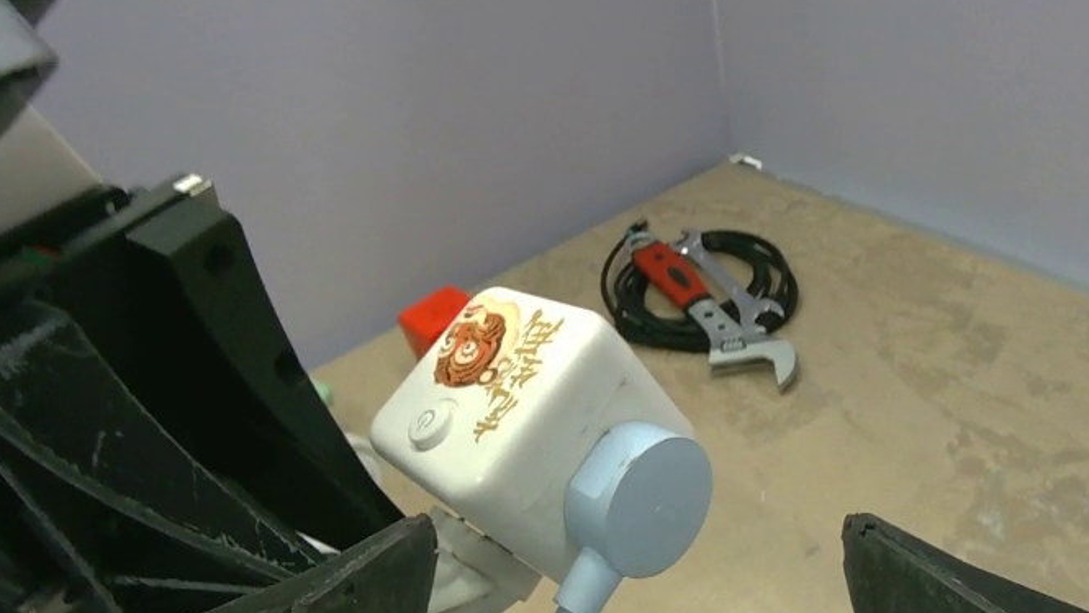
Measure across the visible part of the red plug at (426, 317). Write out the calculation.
True span ≈ 6.3 cm
Endpoints: (407, 339), (454, 288)
Apparent span = √((454 − 407)² + (339 − 288)²) = 69 px
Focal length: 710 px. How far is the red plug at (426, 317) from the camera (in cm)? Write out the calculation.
Depth = focal length × true span ÷ apparent span = 710 × 6.3 ÷ 69 = 64.8 cm
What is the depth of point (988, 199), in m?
0.640
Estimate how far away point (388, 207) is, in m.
0.684
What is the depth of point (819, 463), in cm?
48.5
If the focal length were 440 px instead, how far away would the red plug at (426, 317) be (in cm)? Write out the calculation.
Depth = focal length × true span ÷ apparent span = 440 × 6.3 ÷ 69 = 40.2 cm
